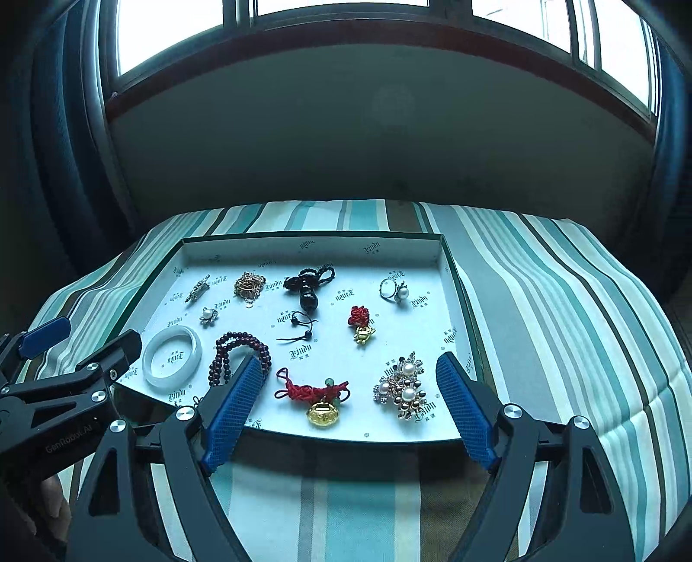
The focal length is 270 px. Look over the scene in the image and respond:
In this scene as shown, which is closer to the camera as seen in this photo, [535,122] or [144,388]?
[144,388]

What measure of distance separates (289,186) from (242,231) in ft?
1.103

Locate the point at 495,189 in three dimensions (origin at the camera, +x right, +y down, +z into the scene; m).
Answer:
(0.419, -0.286, 0.633)

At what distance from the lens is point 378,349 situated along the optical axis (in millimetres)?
213

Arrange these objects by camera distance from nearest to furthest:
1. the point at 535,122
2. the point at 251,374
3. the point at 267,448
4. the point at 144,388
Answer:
the point at 251,374 → the point at 267,448 → the point at 144,388 → the point at 535,122

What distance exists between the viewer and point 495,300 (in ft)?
0.810

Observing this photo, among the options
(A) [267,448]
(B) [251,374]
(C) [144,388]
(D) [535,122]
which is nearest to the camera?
(B) [251,374]

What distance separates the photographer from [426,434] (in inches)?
6.18

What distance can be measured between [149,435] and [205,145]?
0.752 metres

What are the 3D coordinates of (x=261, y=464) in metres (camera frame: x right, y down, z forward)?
(-0.059, 0.119, 0.144)

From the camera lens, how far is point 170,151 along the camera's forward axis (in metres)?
0.566

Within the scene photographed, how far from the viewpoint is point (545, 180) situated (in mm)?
584

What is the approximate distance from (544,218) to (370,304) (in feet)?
1.490

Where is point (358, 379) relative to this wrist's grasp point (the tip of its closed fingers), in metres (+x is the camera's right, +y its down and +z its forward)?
(0.007, 0.032, 0.063)

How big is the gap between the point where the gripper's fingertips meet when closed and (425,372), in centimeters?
9.2

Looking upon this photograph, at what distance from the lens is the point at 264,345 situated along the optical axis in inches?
8.62

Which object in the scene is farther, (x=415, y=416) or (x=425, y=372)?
(x=425, y=372)

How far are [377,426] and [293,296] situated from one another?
152 mm

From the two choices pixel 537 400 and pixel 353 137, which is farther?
pixel 353 137

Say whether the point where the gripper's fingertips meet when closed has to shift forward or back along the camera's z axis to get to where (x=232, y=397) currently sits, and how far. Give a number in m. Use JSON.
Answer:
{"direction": "back", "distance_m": 0.043}

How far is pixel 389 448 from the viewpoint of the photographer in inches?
5.97

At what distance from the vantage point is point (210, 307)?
0.256 meters

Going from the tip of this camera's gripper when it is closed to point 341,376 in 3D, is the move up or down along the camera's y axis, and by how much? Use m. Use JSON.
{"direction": "down", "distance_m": 0.030}

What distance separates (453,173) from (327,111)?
1.184 feet

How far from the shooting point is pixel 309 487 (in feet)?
0.440

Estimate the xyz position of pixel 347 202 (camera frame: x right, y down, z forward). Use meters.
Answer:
(-0.003, -0.155, 0.453)

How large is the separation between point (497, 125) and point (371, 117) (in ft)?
1.087
